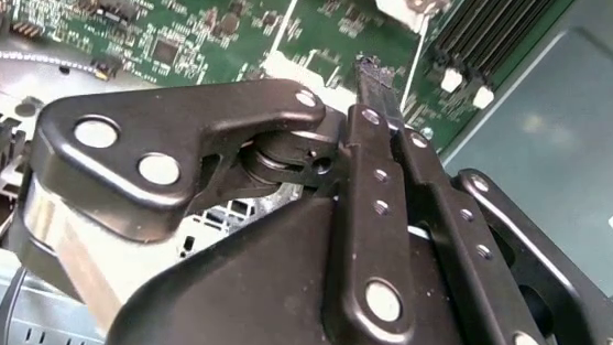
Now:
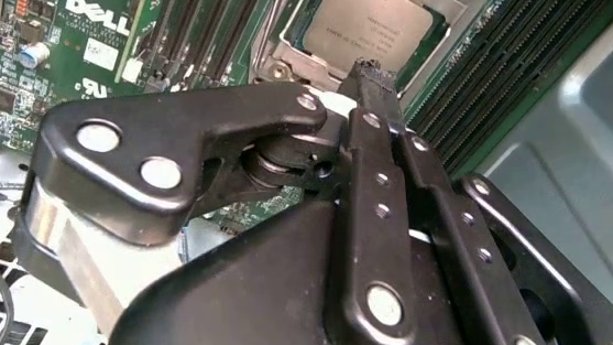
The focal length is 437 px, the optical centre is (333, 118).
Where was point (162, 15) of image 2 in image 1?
out of view
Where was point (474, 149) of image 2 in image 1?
[519, 42]
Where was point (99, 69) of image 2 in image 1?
out of view
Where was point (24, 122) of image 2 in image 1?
[71, 10]
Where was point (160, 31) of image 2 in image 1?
out of view
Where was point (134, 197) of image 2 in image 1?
on the gripper
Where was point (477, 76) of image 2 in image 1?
out of view
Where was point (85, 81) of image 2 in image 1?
out of view
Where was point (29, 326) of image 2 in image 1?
hidden
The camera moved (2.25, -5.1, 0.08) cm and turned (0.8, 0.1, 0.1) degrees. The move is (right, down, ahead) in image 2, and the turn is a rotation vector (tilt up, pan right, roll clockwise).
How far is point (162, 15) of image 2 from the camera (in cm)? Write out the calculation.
Same point in image 1: out of view, so can't triangulate
Estimated depth ≈ 17.5 cm
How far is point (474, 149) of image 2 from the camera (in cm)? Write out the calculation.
Same point in image 1: (519, 42)
Lens distortion: small
Corrected for the turn = (519, 42) rotated by (-0.8, -0.1, -0.1) degrees = (518, 48)
Disparity in y = 48 - 149 = -101 px
Pixels from centre = 48 - 118 = -70 px
Depth = (focal length × move down - pixels from centre × move ahead) / disparity = (437 × (-5.1) - (-70) × 0.08) / (-101) = (-2228.7 - (-5.6)) / (-101) = -2223.1 / (-101) = 22.0 cm
